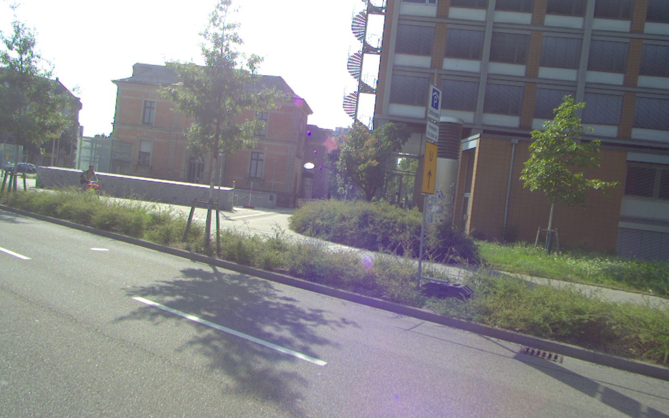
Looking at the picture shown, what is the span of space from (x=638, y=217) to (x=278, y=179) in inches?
1269

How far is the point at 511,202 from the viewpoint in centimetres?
2014

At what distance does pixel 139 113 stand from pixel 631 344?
4887cm

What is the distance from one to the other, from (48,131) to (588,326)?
1992 centimetres

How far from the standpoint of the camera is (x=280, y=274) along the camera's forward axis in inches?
345

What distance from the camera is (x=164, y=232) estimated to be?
1074 centimetres

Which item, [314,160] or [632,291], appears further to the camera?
[314,160]

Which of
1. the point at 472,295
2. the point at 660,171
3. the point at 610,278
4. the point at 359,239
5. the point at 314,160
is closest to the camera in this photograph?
the point at 472,295

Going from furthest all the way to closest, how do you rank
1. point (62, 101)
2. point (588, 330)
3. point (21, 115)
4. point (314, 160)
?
point (314, 160)
point (62, 101)
point (21, 115)
point (588, 330)

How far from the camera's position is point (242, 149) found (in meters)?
11.1

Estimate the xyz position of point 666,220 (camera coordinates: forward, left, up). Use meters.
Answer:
(19.45, -14.65, -0.50)

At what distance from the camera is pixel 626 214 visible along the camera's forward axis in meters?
19.7

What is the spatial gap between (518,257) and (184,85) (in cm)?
1055

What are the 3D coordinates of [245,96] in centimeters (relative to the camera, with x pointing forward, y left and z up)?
(1046, 213, 259)

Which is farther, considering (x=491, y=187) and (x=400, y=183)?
(x=400, y=183)

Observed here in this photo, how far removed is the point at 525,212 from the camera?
789 inches

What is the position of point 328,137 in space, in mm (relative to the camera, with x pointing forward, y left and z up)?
(76866, 1028, 12120)

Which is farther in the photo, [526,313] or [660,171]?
[660,171]

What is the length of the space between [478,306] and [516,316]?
0.57 meters

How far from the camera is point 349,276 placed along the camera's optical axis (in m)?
8.15

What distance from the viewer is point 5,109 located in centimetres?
1669

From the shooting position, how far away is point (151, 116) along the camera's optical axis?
47115mm

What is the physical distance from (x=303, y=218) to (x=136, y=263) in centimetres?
935
